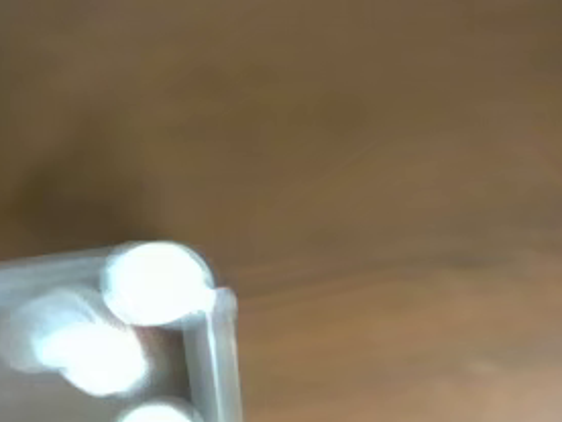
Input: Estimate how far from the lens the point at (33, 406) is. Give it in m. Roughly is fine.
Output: I'd say 0.41 meters.
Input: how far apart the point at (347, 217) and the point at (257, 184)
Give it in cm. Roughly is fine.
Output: About 6 centimeters, straight-line.
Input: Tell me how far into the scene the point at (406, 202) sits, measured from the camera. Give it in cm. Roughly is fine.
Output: 41 centimeters, roughly.
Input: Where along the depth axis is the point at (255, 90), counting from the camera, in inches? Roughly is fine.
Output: I'd say 17 inches.
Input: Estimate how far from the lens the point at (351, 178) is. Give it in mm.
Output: Roughly 418 millimeters.
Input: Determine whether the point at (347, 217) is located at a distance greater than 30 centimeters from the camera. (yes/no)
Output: Yes.
